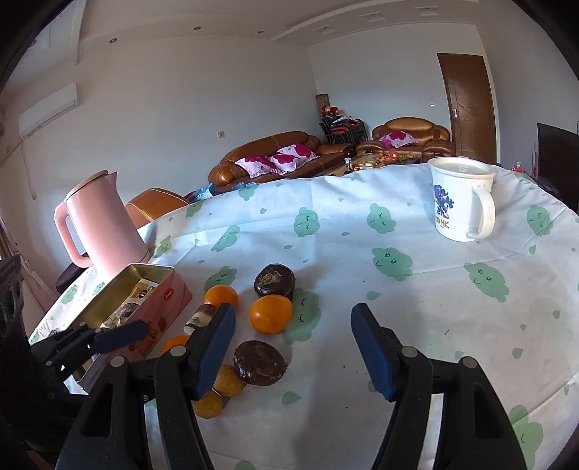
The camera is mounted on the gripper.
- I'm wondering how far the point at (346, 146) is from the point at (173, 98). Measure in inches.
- Roughly 103.7 inches
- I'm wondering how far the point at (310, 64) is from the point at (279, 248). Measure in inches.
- Roughly 196.6 inches
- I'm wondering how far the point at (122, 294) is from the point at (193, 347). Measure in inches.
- Roughly 13.1 inches
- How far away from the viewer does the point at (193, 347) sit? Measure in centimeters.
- Roughly 7.6 centimeters
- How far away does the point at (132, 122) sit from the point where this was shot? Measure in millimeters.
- Roughly 1711 millimeters
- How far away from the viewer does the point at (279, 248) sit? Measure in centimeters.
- Roughly 32.5 centimeters
